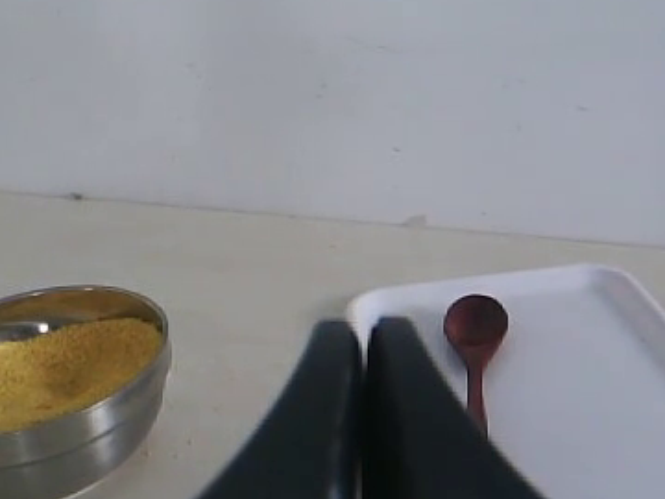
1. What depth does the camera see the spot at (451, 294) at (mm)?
632
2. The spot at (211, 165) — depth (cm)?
79.5
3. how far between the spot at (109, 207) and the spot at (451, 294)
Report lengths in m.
0.363
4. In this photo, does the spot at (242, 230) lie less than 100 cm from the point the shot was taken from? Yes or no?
yes
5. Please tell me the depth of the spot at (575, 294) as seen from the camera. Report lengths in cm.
63.1
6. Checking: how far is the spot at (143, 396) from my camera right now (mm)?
466
